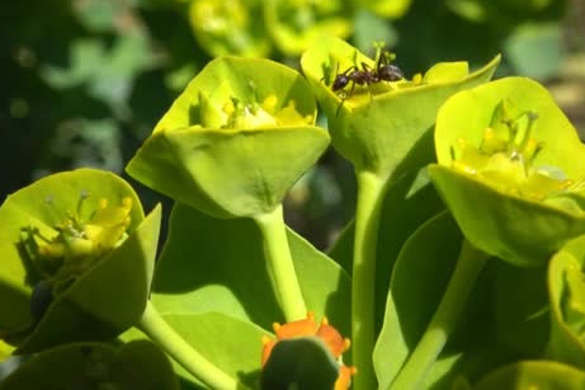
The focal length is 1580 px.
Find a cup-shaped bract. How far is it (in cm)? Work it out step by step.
Pixel: (232, 139)
Edge pixels: (146, 184), (314, 98)
Size in pixels = sqrt((314 - 146)**2 + (184 - 98)**2) = 189 px
Actual size ~ 1.3 cm
Distance = focal length * actual size / size in pixels = 1580 * 1.3 / 189 = 10.9 cm
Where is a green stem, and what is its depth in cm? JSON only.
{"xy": [281, 264], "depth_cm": 11.7}
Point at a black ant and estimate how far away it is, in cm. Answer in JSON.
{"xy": [366, 75], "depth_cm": 12.4}
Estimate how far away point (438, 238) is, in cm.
11.8
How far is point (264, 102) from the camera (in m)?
0.117
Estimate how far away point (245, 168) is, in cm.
11.0
